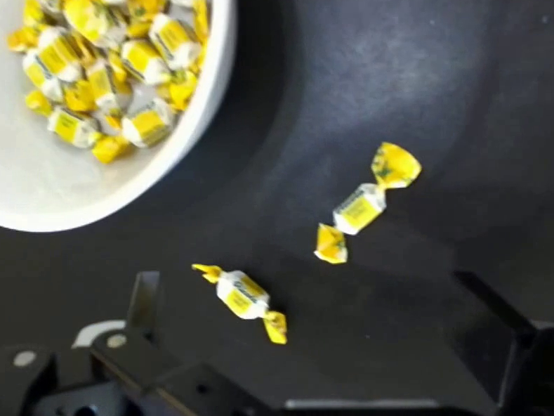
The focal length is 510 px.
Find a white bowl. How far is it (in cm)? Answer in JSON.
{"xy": [27, 182], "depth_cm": 23.9}
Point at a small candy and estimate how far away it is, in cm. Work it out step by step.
Pixel: (243, 294)
Edges: (213, 265), (287, 339)
Size in the image = sqrt((287 - 213)^2 + (339 - 265)^2) = 105 px
Physical size ≈ 5.0 cm
Depth = focal length * physical size / size in the image = 510 * 5.0 / 105 = 24.3 cm
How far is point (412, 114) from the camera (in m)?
0.22
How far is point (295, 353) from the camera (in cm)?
25.4
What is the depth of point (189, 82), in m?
0.23
